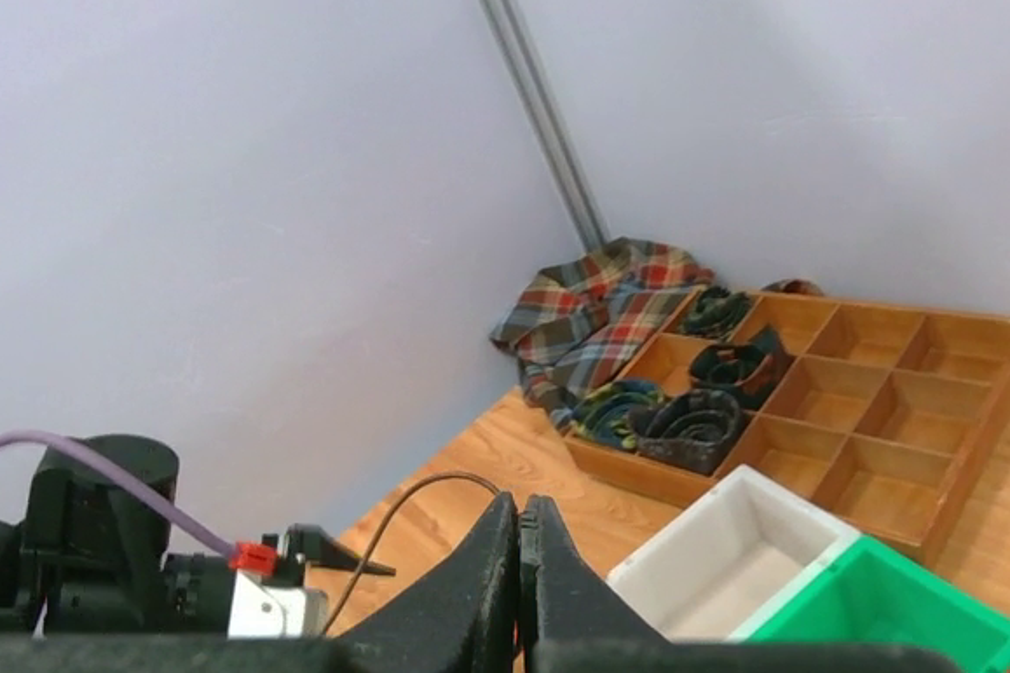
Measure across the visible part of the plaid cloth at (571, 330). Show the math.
Physical span ≈ 24.9 cm
Edges: (520, 382), (658, 244)
Apparent span = sqrt((658 - 520)^2 + (382 - 244)^2) = 195 px
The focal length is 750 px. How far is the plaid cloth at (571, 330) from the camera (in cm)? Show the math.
Depth = focal length * physical span / apparent span = 750 * 24.9 / 195 = 95.8 cm
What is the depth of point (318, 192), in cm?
81.8
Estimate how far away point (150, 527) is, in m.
0.415
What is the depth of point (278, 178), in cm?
78.9
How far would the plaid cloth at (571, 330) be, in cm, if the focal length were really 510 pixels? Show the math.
Depth = focal length * physical span / apparent span = 510 * 24.9 / 195 = 65.1 cm
